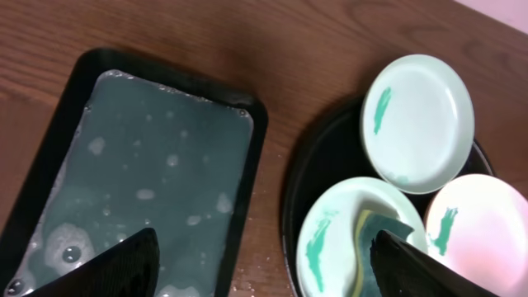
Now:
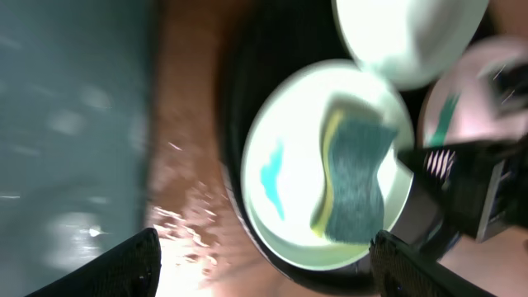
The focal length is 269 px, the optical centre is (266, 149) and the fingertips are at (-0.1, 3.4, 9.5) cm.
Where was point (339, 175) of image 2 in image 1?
[367, 258]
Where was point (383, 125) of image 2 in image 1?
[400, 221]
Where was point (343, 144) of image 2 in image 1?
[370, 232]
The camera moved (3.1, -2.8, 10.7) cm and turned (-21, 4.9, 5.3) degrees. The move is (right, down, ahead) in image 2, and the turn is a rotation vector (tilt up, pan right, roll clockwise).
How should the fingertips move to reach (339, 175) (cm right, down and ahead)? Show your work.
In image 1: (367, 258)
Lens distortion: small
Corrected for the turn = (367, 258) rotated by (21, -4.9, -5.3) degrees = (340, 145)
Disparity in y = 145 - 175 = -30 px
Pixels from centre = 145 - 149 = -4 px
Depth = (focal length × move down - pixels from centre × move ahead) / disparity = (269 × (-2.8) - (-4) × 10.7) / (-30) = (-753.2 - (-42.8)) / (-30) = -710.4 / (-30) = 23.7 cm
Right of the camera = (x - centre x) × depth / focal length = (339 - 266) × 23.7 / 269 = 6.4 cm
Down from the camera = (y - centre y) × depth / focal length = (175 - 149) × 23.7 / 269 = 2.3 cm
Offset = (right, down, depth) - fingertips = (6.4, 2.3, 23.7) - (-0.1, 3.4, 9.5) = (6.5, -1.1, 14.2) cm
Would closing now pinch that exact spot? no
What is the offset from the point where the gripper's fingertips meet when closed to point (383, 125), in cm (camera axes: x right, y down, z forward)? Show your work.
In image 1: (400, 221)
Lens distortion: small, but the parallax is too slight for a reliable depth
Estimated depth ≈ 25.5 cm
Right of the camera = (x - centre x) × depth / focal length = (383 - 266) × 25.5 / 269 = 11.1 cm
Down from the camera = (y - centre y) × depth / focal length = (125 - 149) × 25.5 / 269 = -2.3 cm
Offset = (right, down, depth) - fingertips = (11.1, -2.3, 25.5) - (-0.1, 3.4, 9.5) = (11.2, -5.7, 16.0) cm
Would closing now pinch that exact spot? no
